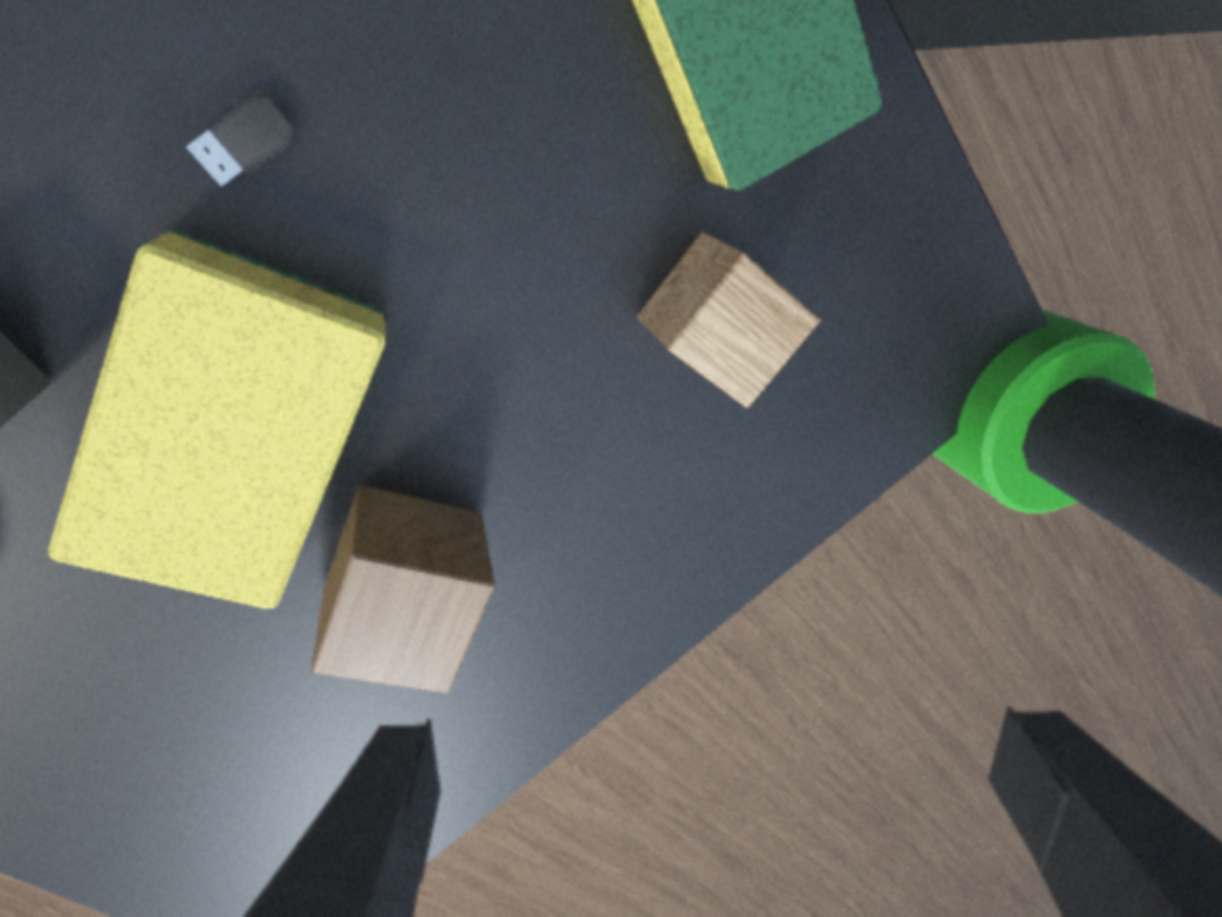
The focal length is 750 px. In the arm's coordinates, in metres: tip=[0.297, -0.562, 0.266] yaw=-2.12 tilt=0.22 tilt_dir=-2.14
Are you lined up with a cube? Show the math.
Cube: at (727, 318)
Spot straight below the gripper: (530, 354)
Offset right in the image ≈ 0.063 m
Offset up in the image ≈ 0.021 m
Image right, in the arm's axes = (cos(yaw), sin(yaw)) = (cos(-2.12), sin(-2.12)) = (-0.522, -0.853)
Image up, in the arm's axes = (-sin(yaw), cos(yaw)) = (0.853, -0.522)
Move = offset right × image right + offset up × image up = 0.063 × (-0.522, -0.853) + 0.021 × (0.853, -0.522) = (-0.015, -0.065) m
Goal = tip + move = (0.297, -0.562) + (-0.015, -0.065) = (0.282, -0.627) m
Distance to move = √((-0.015)² + (-0.065)²) = 0.067 m
Lined up (within 0.02 m)? 0.067 ≥ 0.02, so no
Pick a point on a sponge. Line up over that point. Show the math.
Sponge: at (216, 422)
Spot straight below the gripper: (530, 354)
Offset right in the image ≈ -0.107 m
Offset up in the image ≈ -0.002 m
Image right, in the arm's axes = (cos(yaw), sin(yaw)) = (cos(-2.12), sin(-2.12)) = (-0.522, -0.853)
Image up, in the arm's axes = (-sin(yaw), cos(yaw)) = (0.853, -0.522)
Move = offset right × image right + offset up × image up = -0.107 × (-0.522, -0.853) + (-0.002) × (0.853, -0.522) = (0.054, 0.092) m
Goal = tip + move = (0.297, -0.562) + (0.054, 0.092) = (0.351, -0.470) m
Distance to move = √(0.054² + 0.092²) = 0.107 m
Lined up before the move (within 0.02 m)? 0.107 ≥ 0.02, so no
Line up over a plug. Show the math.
Plug: at (243, 136)
Spot straight below the gripper: (530, 354)
Offset right in the image ≈ -0.086 m
Offset up in the image ≈ 0.082 m
Image right, in the arm's axes = (cos(yaw), sin(yaw)) = (cos(-2.12), sin(-2.12)) = (-0.522, -0.853)
Image up, in the arm's axes = (-sin(yaw), cos(yaw)) = (0.853, -0.522)
Move = offset right × image right + offset up × image up = -0.086 × (-0.522, -0.853) + 0.082 × (0.853, -0.522) = (0.115, 0.031) m
Goal = tip + move = (0.297, -0.562) + (0.115, 0.031) = (0.412, -0.531) m
Distance to move = √(0.115² + 0.031²) = 0.119 m
Lined up before the move (within 0.02 m)? 0.119 ≥ 0.02, so no
